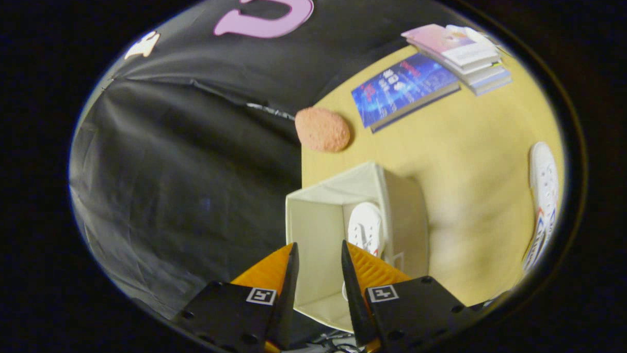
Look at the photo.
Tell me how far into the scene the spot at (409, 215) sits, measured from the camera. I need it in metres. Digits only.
0.194

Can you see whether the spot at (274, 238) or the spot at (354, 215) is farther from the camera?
spot at (274, 238)

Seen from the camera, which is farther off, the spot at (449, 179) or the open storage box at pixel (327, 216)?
open storage box at pixel (327, 216)

